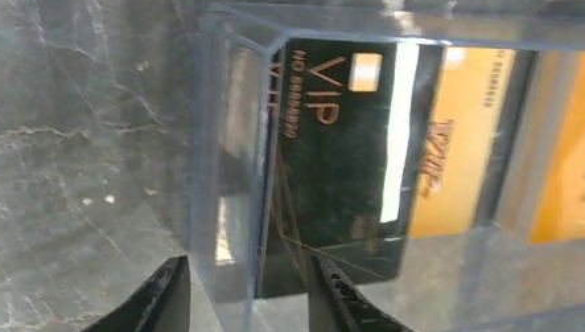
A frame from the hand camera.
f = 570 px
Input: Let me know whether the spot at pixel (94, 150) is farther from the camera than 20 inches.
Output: no
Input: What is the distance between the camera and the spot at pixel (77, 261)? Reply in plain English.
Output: Looks like 7.4 inches.
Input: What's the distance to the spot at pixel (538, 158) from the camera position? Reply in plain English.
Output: Roughly 9.2 inches from the viewpoint.
